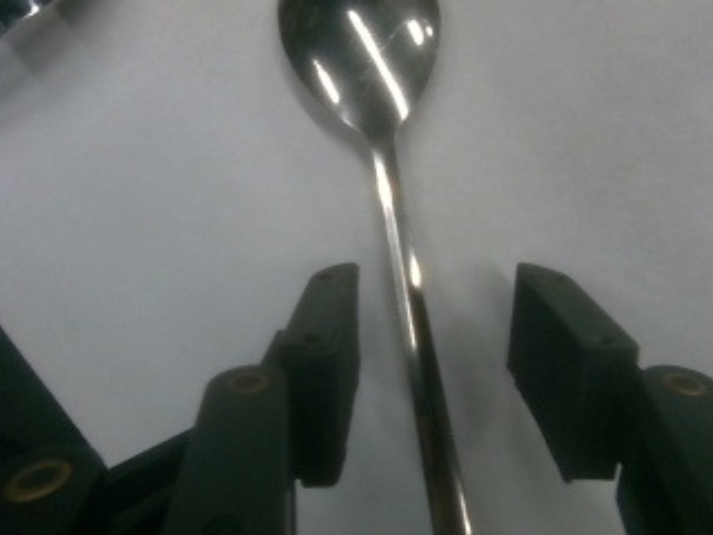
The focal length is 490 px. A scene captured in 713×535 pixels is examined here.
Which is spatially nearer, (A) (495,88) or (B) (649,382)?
(B) (649,382)

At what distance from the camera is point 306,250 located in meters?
0.118

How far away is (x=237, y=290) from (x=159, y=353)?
0.079 feet

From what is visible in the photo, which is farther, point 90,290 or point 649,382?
point 90,290

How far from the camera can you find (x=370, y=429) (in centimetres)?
11.6

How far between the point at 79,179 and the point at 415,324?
0.089 meters

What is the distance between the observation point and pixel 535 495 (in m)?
0.113

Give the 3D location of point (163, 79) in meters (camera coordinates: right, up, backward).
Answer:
(-0.047, 0.046, -0.122)

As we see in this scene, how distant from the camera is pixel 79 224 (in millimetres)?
123

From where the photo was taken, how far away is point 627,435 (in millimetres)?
66

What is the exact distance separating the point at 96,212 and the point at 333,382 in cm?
8.5

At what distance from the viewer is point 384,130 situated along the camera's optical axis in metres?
0.113

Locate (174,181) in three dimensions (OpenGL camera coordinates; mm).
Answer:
(-44, 21, -121)

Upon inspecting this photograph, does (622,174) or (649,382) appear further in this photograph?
(622,174)

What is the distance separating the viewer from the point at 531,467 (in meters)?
0.113

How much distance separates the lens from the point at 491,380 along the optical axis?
0.114 metres

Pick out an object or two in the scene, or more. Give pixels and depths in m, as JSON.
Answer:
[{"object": "spoon", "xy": [359, 45], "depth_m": 0.112}]

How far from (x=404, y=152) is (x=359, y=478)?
0.079 metres
